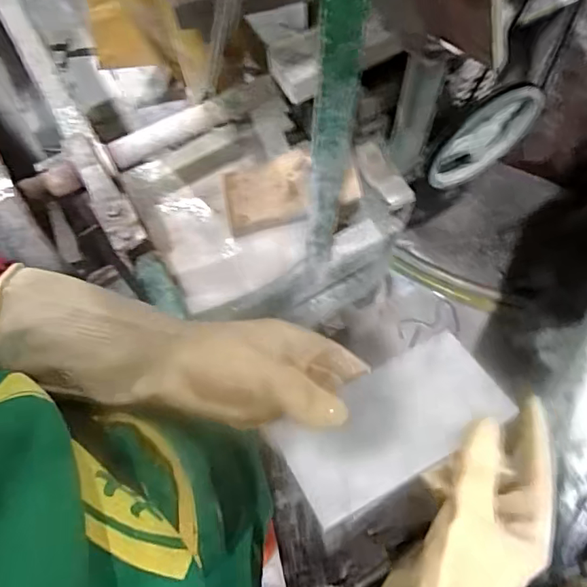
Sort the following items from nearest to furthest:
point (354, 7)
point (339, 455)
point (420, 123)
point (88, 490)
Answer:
point (88, 490), point (339, 455), point (354, 7), point (420, 123)

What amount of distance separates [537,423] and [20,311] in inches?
13.57

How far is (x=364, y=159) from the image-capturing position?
3.087 ft

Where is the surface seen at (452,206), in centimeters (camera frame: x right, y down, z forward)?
(43.3, -23.7, 144.8)

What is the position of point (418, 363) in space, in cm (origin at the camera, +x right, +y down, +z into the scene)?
(8.7, 4.9, 37.1)

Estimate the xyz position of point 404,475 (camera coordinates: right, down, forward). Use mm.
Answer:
(69, 113, 329)

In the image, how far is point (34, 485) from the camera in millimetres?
234

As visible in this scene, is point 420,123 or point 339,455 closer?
point 339,455

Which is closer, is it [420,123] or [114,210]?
[114,210]

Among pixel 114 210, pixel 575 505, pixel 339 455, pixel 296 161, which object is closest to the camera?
pixel 339 455

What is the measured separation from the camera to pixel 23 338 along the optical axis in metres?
0.327

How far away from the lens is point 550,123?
1.276 metres

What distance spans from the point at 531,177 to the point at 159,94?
1.100 metres

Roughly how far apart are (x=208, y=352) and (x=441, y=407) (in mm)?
158

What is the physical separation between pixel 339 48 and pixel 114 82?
131.4cm

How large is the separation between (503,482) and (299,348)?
164mm

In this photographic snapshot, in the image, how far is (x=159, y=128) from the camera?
77.7cm

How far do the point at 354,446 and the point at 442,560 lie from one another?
82 mm

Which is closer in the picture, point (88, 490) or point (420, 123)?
point (88, 490)

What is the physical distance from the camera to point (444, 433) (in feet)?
1.116

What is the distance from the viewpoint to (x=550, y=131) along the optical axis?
1296mm

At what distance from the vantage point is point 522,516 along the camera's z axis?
33.3 cm

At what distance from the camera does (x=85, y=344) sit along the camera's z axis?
0.338 m
